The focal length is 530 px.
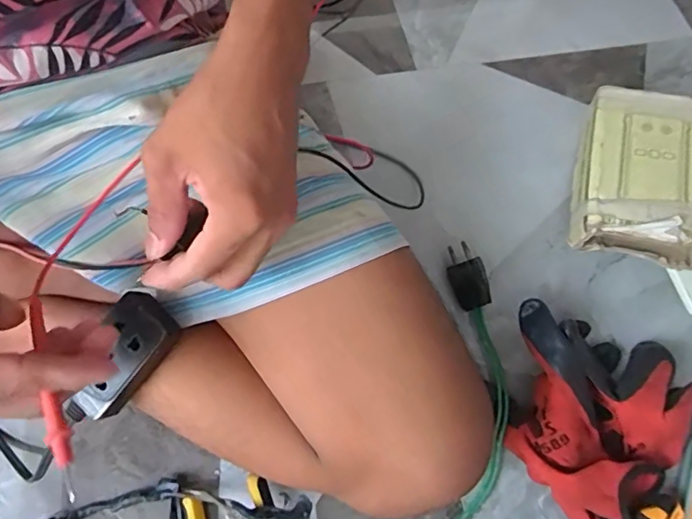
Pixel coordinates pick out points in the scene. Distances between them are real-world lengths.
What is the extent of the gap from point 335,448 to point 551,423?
181 mm

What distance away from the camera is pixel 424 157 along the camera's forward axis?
1.576 ft

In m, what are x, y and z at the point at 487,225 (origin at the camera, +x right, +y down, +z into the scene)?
(0.123, -0.030, 0.471)

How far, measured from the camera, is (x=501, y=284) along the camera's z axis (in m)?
0.471

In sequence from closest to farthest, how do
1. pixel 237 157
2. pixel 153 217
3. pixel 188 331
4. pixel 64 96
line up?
pixel 237 157 < pixel 153 217 < pixel 64 96 < pixel 188 331

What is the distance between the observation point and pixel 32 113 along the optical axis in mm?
305

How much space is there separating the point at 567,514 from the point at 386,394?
0.229 metres

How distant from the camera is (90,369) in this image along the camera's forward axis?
0.247 metres

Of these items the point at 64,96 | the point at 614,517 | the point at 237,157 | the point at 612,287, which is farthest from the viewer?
the point at 612,287

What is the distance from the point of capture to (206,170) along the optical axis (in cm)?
24.3

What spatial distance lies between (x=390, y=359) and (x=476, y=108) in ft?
0.939

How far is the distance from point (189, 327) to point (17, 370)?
12.8cm

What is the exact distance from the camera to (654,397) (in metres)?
0.419

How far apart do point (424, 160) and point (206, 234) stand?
27.9 cm

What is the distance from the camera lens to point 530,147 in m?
0.490

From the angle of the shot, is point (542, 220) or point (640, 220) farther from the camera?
point (542, 220)

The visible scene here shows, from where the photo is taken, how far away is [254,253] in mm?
272

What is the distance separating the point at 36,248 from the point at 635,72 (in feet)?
1.809

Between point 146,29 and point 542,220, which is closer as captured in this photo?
point 146,29

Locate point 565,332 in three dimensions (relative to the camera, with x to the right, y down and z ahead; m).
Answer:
(0.166, 0.055, 0.415)

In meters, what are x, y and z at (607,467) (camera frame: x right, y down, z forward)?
(0.192, 0.153, 0.408)

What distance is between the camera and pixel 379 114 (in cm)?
49.1

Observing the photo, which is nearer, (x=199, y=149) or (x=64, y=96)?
(x=199, y=149)
